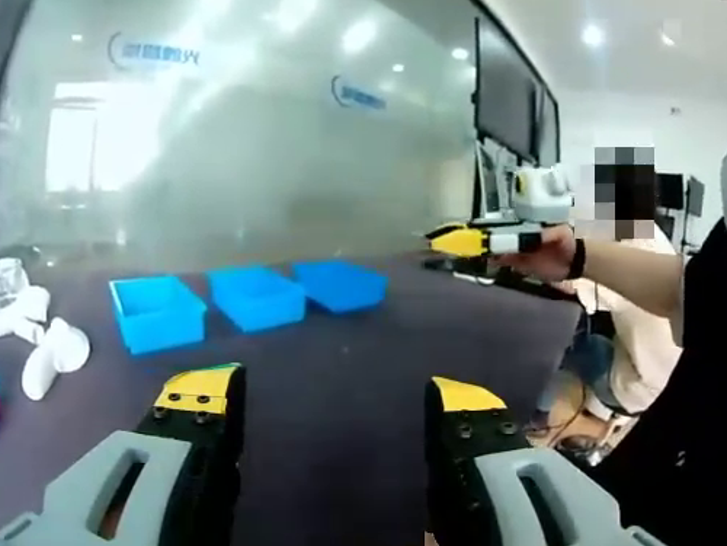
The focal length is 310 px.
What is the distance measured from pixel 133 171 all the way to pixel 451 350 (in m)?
0.709

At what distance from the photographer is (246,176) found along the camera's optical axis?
2.320 feet

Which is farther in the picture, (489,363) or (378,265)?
(378,265)

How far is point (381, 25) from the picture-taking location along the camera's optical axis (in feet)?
2.808

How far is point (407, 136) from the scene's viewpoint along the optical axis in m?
1.083

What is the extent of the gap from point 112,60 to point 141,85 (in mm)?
104

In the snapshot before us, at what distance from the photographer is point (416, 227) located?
125.0 cm

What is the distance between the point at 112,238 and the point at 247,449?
1.927 ft

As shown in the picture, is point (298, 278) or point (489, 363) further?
point (298, 278)

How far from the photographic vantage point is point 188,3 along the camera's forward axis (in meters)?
0.435

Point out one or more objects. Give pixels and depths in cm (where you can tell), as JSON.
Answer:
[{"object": "frosted glass wall", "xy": [230, 123]}, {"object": "glass cup", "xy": [3, 283]}, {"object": "dark table", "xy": [330, 339], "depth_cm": 42.9}, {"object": "person", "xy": [723, 339]}]

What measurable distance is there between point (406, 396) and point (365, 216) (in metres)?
0.789

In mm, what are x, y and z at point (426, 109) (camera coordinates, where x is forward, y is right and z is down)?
(1129, 273, -662)

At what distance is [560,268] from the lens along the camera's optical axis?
0.336 m

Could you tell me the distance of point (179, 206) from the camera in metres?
0.608

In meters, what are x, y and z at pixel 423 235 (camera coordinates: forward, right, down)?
(1.300, 0.260, -0.159)

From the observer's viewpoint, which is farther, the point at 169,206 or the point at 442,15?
the point at 442,15

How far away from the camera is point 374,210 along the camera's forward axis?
1.051m
